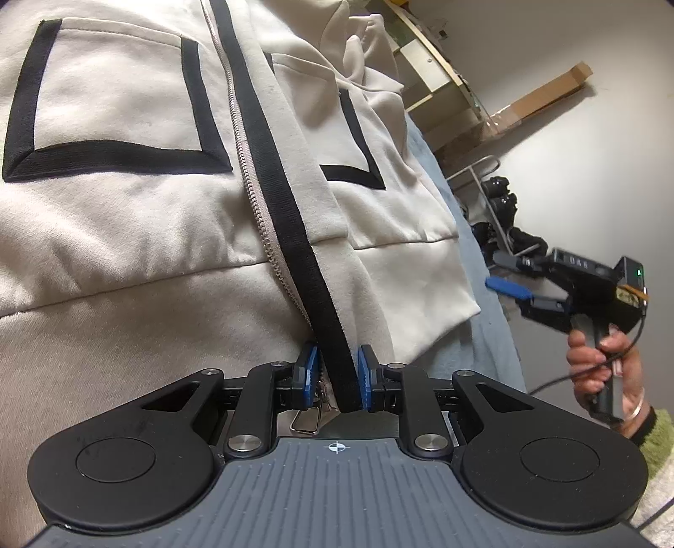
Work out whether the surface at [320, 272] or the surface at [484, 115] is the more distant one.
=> surface at [484, 115]
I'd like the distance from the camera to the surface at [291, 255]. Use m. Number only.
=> 0.139
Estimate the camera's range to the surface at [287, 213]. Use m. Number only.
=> 0.142
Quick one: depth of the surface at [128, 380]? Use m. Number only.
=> 0.084
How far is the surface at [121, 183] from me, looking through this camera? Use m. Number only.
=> 0.096
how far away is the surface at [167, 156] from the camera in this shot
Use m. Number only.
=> 0.119
